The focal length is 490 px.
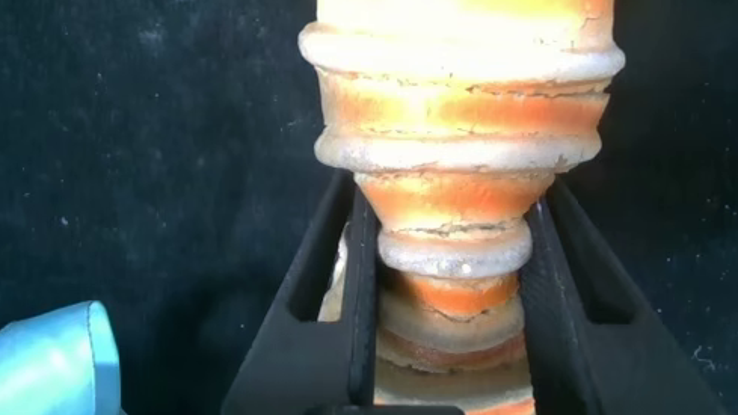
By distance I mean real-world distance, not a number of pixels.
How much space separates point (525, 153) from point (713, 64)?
0.056 metres

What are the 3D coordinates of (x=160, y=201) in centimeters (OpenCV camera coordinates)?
(-4.8, -0.2, 11.7)

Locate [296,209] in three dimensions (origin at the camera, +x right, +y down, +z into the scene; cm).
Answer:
(-1.7, 0.0, 11.7)

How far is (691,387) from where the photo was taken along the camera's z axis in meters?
0.063

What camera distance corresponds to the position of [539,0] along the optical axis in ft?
0.240

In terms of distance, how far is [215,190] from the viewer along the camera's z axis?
0.116m

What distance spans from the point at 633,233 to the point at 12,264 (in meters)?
0.151

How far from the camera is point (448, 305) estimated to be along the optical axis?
0.301 ft

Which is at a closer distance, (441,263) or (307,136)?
(441,263)

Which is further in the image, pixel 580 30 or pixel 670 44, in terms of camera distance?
pixel 670 44

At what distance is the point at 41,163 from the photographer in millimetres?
115

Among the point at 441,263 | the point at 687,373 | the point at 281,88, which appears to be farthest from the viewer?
the point at 281,88

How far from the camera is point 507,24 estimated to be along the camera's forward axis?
7.4 centimetres

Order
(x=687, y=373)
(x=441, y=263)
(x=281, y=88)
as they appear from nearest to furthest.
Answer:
(x=687, y=373) < (x=441, y=263) < (x=281, y=88)

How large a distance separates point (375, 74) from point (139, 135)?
0.200ft

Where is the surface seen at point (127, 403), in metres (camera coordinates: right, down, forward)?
(-0.066, 0.054, 0.141)

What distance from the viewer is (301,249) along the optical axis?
92 millimetres

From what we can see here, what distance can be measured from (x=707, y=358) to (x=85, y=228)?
163 mm

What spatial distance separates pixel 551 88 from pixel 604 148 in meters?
0.038

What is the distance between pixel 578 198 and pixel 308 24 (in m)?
0.072

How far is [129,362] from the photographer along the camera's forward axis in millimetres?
135

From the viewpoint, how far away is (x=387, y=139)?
82mm

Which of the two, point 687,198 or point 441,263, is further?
point 687,198
